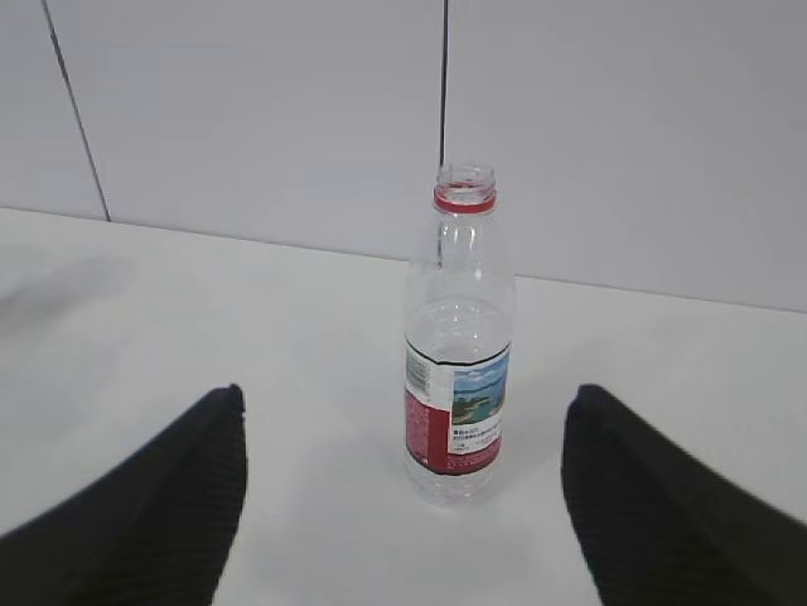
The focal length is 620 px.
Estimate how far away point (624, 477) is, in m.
0.092
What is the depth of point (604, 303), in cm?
59.5
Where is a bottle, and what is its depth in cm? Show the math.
Pixel: (460, 283)
Edges: (404, 331), (510, 338)
Size in pixels = √((510 − 404)² + (338 − 331)²) = 106 px
Actual size ≈ 5.8 cm
Distance = focal length × actual size ÷ size in pixels = 620 × 5.8 ÷ 106 = 33.9 cm
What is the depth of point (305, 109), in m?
0.601
